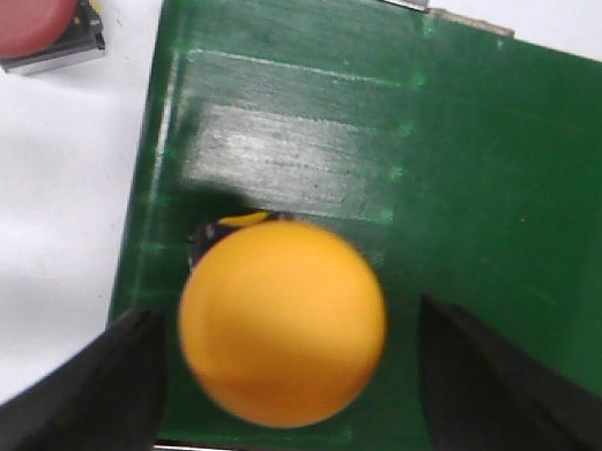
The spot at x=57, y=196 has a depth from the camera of 22.9 cm.
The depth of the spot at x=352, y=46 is 17.6 cm.
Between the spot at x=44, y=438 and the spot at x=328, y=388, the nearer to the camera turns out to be the spot at x=44, y=438.
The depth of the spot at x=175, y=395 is 18.1 cm.
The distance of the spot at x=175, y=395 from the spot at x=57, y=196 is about 10.0 cm.
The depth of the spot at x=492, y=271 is 20.0 cm.
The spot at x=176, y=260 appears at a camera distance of 17.5 cm.
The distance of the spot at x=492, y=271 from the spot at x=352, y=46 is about 9.1 cm.
